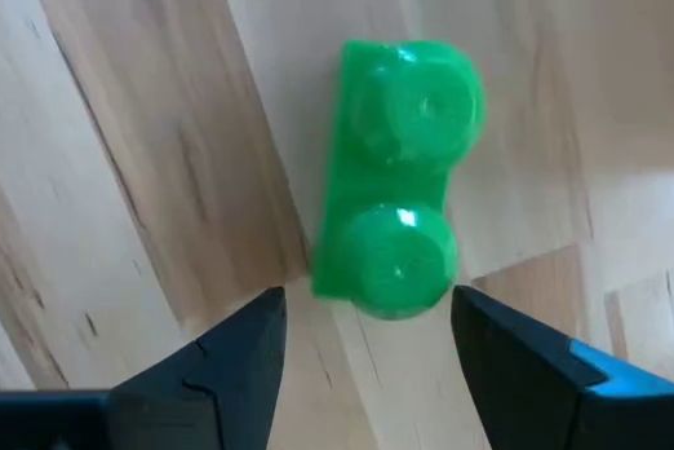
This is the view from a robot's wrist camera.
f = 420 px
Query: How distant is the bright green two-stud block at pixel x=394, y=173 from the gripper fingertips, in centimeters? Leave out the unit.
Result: 3.4
